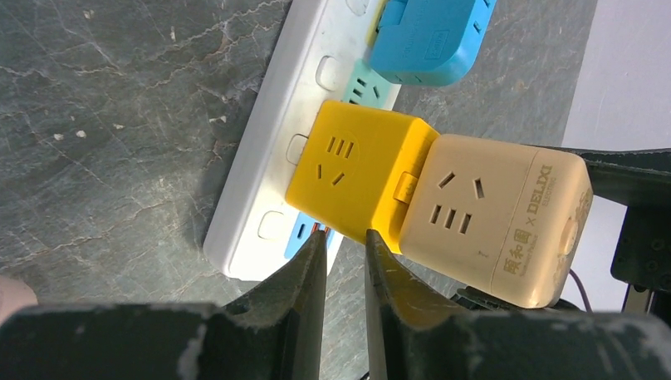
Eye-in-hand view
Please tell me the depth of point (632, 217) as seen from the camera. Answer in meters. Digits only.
0.171
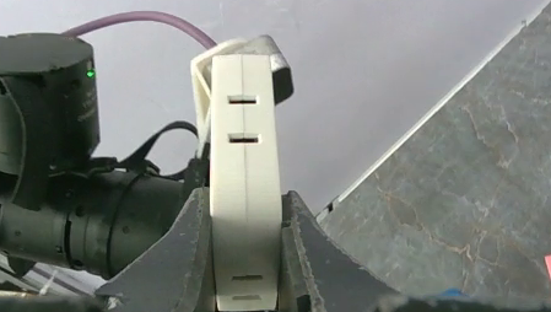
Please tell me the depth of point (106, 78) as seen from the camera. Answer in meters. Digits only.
0.582
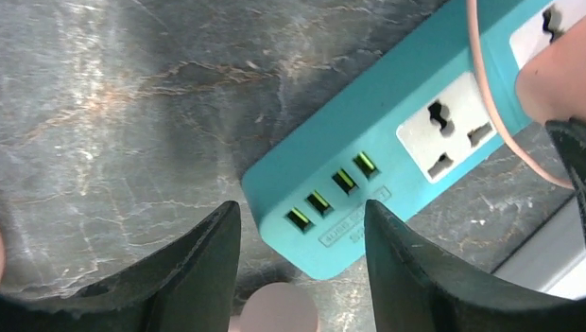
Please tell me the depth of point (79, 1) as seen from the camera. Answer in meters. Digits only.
0.127
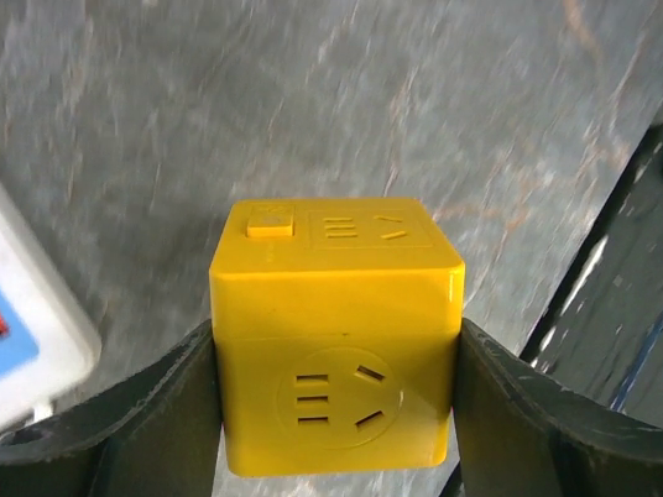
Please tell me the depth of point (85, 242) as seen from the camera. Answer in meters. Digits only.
0.199
